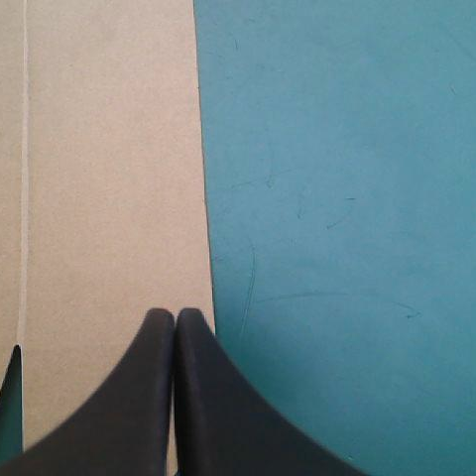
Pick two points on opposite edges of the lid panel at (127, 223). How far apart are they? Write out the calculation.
Physical span ≈ 9.6 cm
Opposite edges: (29, 223), (205, 223)
Span in pixels = 205 - 29 = 176 px
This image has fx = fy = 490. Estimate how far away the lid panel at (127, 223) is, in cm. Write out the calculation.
Depth = focal length · physical span / span in pixels = 490 · 9.6 / 176 = 26.7 cm
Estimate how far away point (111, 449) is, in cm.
6.4
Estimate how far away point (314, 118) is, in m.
0.263
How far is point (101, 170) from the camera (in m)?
0.270
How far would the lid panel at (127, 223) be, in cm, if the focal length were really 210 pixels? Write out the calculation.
Depth = focal length · physical span / span in pixels = 210 · 9.6 / 176 = 11.5 cm
